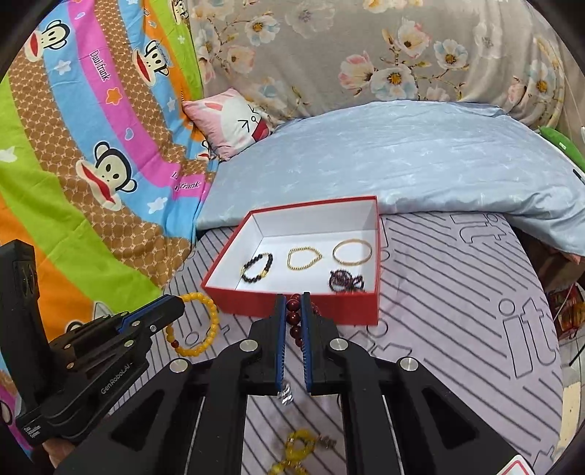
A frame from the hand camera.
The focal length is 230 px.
Give the 3D distance separating the spot at (145, 139) and the spot at (396, 250). Round it.
=> 77cm
Range to the spot at (389, 329)? Round it.
=> 23cm
Which is farther from the spot the photo was taken from, the spot at (194, 63) or the spot at (428, 185)?
=> The spot at (194, 63)
how far away is the spot at (428, 185) from the spot at (389, 329)
Round it.
=> 28cm
If I'm looking through this camera, how far away is the spot at (145, 139)? Round it.
=> 56cm
Order the spot at (394, 102) and the spot at (108, 192) by distance to the camera: which is closest?
=> The spot at (108, 192)
How far is the spot at (108, 192) from the spot at (394, 102)? Round it.
=> 114cm
